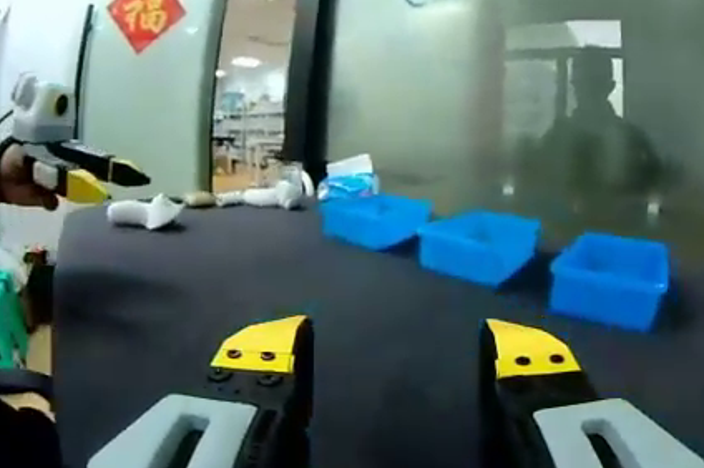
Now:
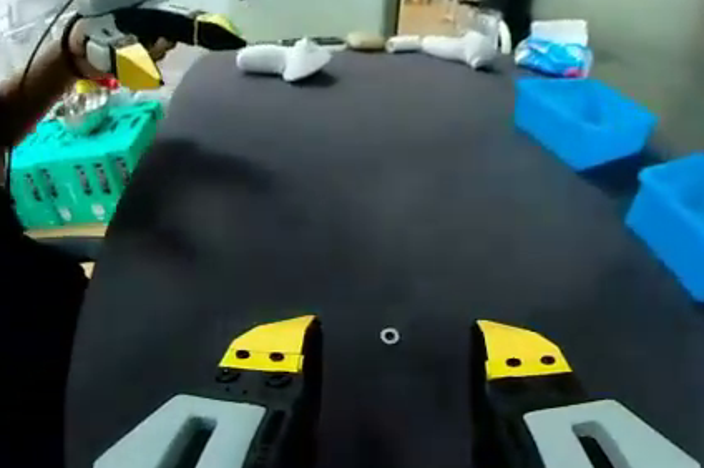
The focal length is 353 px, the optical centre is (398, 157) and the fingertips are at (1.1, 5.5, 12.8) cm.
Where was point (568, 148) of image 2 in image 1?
[369, 237]
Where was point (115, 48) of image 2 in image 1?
[65, 170]
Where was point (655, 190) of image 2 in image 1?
[432, 234]
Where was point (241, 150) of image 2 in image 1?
[137, 273]
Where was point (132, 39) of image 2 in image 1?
[74, 165]
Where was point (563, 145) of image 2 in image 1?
[365, 236]
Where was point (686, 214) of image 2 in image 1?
[469, 242]
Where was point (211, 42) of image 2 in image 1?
[123, 180]
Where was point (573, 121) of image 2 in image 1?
[366, 216]
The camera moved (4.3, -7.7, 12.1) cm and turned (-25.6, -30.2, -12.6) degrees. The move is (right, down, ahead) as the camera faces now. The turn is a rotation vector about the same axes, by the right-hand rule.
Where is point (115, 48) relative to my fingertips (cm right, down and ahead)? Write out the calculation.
Match in image 1: (65, 170)
Lens distortion: too large to triangulate
Depth ~ 17.0 cm
Right of the camera ~ -18.9 cm
Down from the camera ~ -7.3 cm
From the fingertips = (right, down, depth) - fingertips = (-18.9, -7.3, 17.0) - (1.1, 5.5, 12.8) = (-20.0, -12.8, 4.2) cm
Between the fingers? no
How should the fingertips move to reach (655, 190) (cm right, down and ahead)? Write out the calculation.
Match in image 1: (432, 234)
Lens distortion: significant, but it mostly cancels in the depth
Corrected for the turn = (432, 234) rotated by (25.6, 30.2, 12.6) degrees = (649, 101)
Shift in y = 101 - 190 = -89 px
Pixels from centre = 101 - 157 = -56 px
Depth = (focal length * move down - pixels from centre * move ahead) / shift = (353 * (-7.7) - (-56) * 12.1) / (-89) = (-2718.1 - (-677.6)) / (-89) = -2040.5 / (-89) = 22.9 cm
Right of the camera ~ 20.7 cm
Down from the camera ~ 2.6 cm
From the fingertips = (right, down, depth) - fingertips = (20.7, 2.6, 22.9) - (1.1, 5.5, 12.8) = (19.6, -2.9, 10.1) cm
Between the fingers? no
